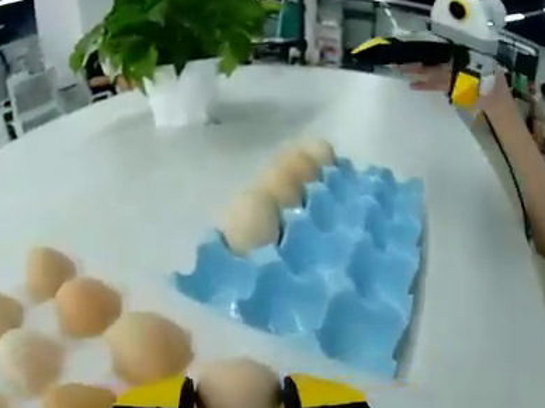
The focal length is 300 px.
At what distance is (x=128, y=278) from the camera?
0.557 ft

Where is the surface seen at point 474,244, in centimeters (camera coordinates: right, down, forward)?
(21.3, 3.5, 25.8)

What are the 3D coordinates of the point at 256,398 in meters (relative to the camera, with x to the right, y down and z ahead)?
(-0.004, 0.071, 0.093)

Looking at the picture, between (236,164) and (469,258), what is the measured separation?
0.30 m

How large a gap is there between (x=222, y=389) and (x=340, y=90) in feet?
3.08

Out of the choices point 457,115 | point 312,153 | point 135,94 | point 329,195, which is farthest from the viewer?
point 135,94

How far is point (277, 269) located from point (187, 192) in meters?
0.18

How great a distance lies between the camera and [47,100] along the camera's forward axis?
1951mm

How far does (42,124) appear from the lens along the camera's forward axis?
195.3 cm

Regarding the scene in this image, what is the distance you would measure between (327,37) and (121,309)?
6284mm

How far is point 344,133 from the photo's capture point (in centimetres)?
50.8

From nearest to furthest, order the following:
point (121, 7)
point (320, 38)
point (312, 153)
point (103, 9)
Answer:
point (312, 153), point (121, 7), point (103, 9), point (320, 38)

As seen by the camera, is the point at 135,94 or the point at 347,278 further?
the point at 135,94

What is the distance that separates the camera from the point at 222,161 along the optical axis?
1.297ft

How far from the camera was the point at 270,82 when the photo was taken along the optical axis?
991mm

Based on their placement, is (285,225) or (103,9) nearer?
(285,225)

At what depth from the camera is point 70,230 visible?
263 mm

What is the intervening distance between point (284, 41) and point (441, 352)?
1622mm

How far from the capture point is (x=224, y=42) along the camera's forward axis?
0.44 meters

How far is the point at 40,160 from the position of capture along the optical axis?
17.93 inches

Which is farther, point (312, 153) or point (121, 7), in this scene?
point (121, 7)

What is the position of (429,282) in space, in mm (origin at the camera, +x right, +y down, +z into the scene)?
(131, 60, 216)

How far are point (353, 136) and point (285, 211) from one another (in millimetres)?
328
